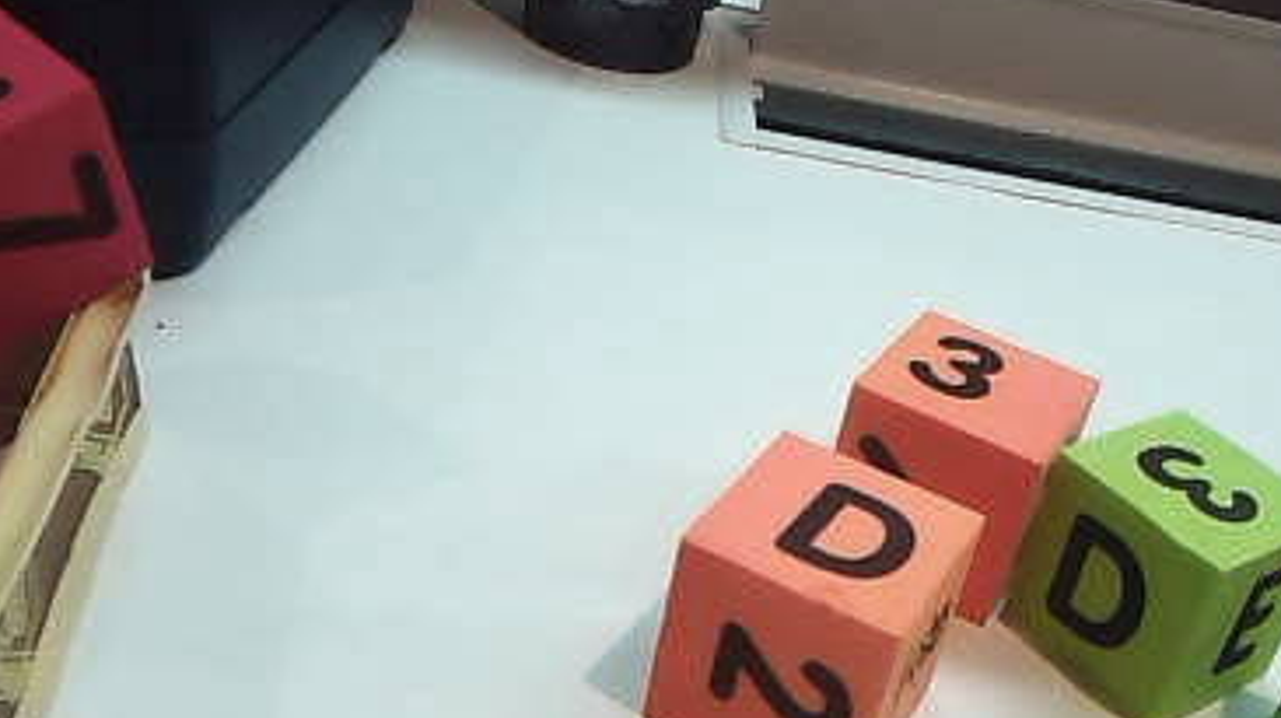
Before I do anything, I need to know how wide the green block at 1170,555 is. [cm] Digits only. 6.9
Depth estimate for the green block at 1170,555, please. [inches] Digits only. 14.1
